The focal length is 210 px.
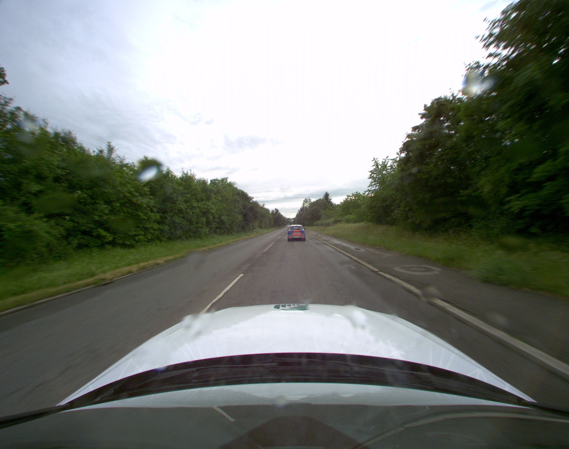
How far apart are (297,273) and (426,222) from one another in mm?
8751

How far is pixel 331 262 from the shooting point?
28.9ft

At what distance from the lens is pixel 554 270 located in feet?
13.1

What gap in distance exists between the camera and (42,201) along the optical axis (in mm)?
10029

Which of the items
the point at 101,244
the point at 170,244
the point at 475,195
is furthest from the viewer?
the point at 170,244

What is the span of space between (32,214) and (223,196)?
2732cm

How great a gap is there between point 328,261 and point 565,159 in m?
6.95

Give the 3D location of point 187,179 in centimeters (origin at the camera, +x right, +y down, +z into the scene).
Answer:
(-1026, -435, 2166)

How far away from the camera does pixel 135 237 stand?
1476cm

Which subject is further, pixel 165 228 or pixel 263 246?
pixel 165 228

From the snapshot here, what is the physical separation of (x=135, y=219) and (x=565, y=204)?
19817 millimetres

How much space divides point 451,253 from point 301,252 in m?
6.94

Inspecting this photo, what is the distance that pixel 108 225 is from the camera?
42.8 feet

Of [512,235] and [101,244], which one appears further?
[101,244]

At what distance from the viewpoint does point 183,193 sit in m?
21.4

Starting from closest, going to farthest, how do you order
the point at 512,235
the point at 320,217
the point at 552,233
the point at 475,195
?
1. the point at 552,233
2. the point at 512,235
3. the point at 475,195
4. the point at 320,217

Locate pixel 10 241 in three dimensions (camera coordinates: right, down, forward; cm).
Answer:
(-1028, 67, 787)

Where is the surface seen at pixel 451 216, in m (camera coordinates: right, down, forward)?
(9.33, -0.36, 12.21)

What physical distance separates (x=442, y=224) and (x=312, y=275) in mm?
10391

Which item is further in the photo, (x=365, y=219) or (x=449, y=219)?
(x=365, y=219)

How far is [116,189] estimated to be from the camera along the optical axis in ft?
42.2

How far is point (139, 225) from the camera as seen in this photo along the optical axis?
49.7ft

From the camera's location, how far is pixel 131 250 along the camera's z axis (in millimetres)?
13552
